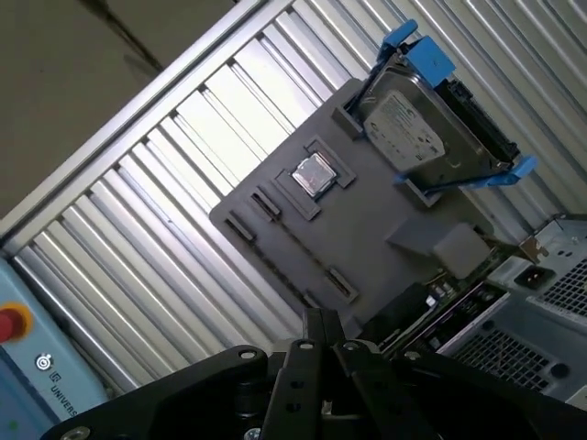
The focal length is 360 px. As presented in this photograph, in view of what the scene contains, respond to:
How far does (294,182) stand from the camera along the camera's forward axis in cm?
35.2

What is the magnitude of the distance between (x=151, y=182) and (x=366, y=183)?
0.713 ft

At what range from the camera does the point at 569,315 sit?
25.4cm

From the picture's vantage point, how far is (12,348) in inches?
13.59

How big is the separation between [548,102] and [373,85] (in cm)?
22.8

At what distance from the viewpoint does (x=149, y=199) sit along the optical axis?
37.0 cm

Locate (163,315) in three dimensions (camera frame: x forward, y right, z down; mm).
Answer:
(378, -137, 96)

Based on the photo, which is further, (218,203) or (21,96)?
(21,96)

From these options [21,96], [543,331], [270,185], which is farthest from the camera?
[21,96]

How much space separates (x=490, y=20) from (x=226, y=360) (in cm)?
41.5

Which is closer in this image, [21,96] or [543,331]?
[543,331]

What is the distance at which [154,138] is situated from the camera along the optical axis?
366 millimetres

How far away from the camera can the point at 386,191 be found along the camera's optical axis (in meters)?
0.36

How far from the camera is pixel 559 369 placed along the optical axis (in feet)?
0.74

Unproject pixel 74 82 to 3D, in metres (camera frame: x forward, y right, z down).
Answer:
(1.027, -0.629, -0.405)

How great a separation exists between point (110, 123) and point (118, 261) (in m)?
0.14

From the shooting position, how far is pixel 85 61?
39.59 inches

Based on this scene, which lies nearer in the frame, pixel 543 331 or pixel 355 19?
pixel 543 331

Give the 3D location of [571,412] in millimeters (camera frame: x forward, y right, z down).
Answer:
(81, 62, 42)

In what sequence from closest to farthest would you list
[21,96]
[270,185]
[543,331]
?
[543,331] < [270,185] < [21,96]

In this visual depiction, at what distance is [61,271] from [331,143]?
309mm

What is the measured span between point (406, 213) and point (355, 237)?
0.188ft

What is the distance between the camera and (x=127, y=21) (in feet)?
2.00
